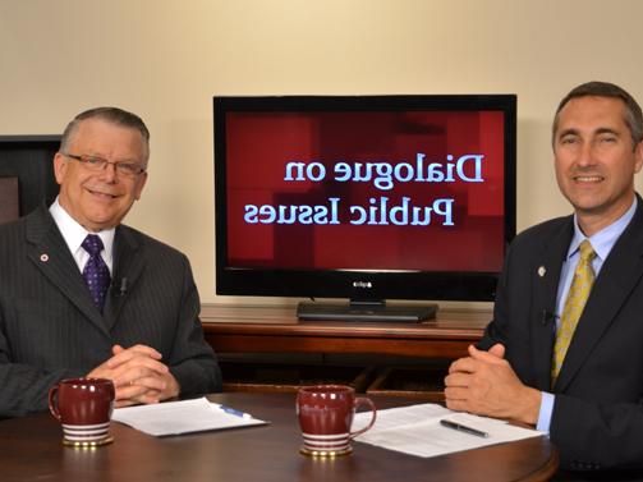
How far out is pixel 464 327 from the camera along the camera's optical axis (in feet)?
12.4

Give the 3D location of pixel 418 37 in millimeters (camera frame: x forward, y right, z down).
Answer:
(4267, 355, -742)

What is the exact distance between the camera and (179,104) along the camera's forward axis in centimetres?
448

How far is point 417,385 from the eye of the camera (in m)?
4.04

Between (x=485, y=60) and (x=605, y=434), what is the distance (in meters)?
2.13

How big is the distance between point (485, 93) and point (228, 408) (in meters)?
2.06

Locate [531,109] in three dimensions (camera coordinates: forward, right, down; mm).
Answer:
(4181, 751, -472)

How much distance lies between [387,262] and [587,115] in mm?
1454

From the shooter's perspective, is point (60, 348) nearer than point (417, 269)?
Yes

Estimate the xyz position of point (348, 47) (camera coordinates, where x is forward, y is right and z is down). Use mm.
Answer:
(4323, 99, -713)

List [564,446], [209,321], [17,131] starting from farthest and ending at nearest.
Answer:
[17,131], [209,321], [564,446]

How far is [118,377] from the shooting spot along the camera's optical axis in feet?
8.32

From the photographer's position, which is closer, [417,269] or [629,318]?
[629,318]

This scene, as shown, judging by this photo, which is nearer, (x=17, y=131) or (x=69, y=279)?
(x=69, y=279)

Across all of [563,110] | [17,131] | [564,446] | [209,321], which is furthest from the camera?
[17,131]

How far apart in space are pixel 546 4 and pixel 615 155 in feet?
5.24

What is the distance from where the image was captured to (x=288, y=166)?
4.12 meters

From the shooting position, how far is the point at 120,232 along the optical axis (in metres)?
3.23

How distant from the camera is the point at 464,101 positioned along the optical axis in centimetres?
395

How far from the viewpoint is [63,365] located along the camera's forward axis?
9.62 ft

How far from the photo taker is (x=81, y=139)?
3.15m

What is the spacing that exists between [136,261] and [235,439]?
1096 millimetres

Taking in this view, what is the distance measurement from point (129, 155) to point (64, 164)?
18 centimetres
